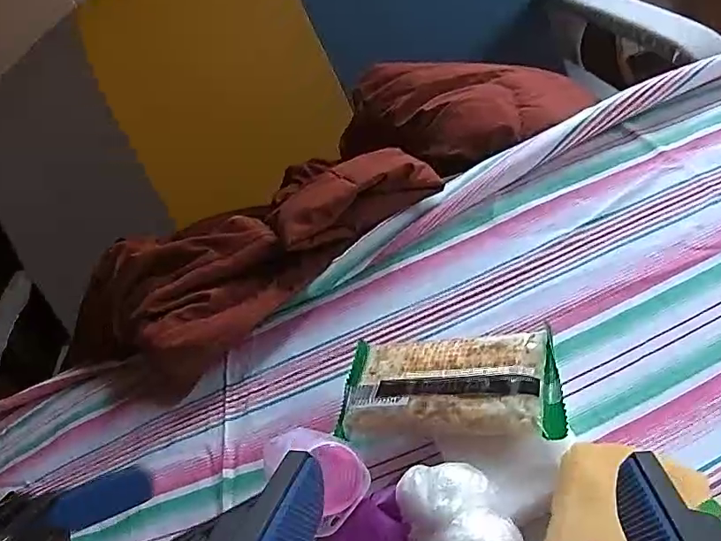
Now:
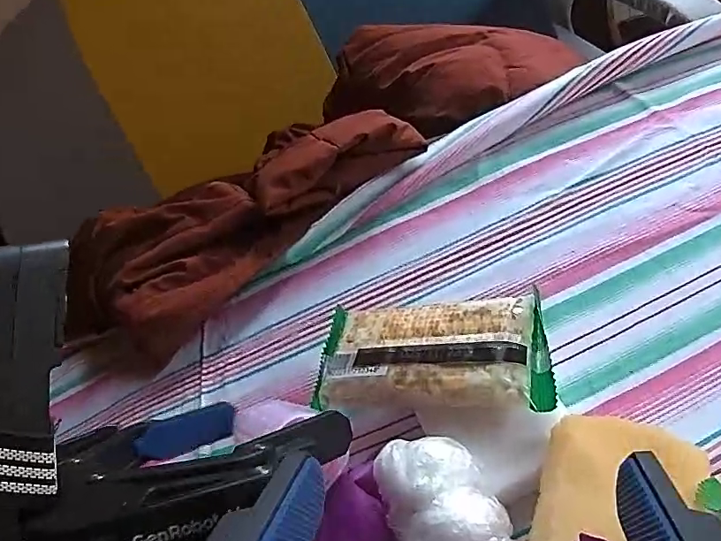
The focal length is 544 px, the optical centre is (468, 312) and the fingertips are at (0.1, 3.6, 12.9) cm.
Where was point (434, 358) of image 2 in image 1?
[452, 390]
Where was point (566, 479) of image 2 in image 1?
[576, 503]
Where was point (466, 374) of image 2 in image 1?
[482, 405]
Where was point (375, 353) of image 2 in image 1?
[397, 384]
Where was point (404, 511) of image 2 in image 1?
[424, 532]
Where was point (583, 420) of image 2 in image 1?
[592, 447]
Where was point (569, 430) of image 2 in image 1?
[578, 458]
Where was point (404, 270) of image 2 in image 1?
[423, 305]
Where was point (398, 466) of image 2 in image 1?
[420, 489]
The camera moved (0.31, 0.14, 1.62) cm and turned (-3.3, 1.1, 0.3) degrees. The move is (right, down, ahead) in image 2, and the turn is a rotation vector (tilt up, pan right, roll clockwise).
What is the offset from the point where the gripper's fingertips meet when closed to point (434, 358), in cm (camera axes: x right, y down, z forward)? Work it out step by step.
Match in image 1: (452, 390)
Lens distortion: small
Corrected for the turn = (452, 390) rotated by (3.3, -1.1, -0.3) degrees = (442, 358)
Parallax in x = 442 − 434 = 8 px, too small to triangulate
Estimated depth ≈ 22.8 cm
Right of the camera = (x − centre x) × depth ÷ focal length = (434 − 468) × 22.8 ÷ 544 = -1.4 cm
Down from the camera = (y − centre y) × depth ÷ focal length = (358 − 312) × 22.8 ÷ 544 = 1.9 cm
From the fingertips = (right, down, depth) − fingertips = (-1.4, 1.9, 22.8) − (0.1, 3.6, 12.9) = (-1.5, -1.7, 9.9) cm
Between the fingers? no
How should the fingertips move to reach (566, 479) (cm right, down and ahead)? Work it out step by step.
Match in image 1: (576, 503)
Lens distortion: too large to triangulate
Estimated depth ≈ 17.2 cm
Right of the camera ≈ 3.3 cm
Down from the camera ≈ 5.5 cm
From the fingertips = (right, down, depth) − fingertips = (3.3, 5.5, 17.2) − (0.1, 3.6, 12.9) = (3.2, 1.9, 4.3) cm
Between the fingers? no
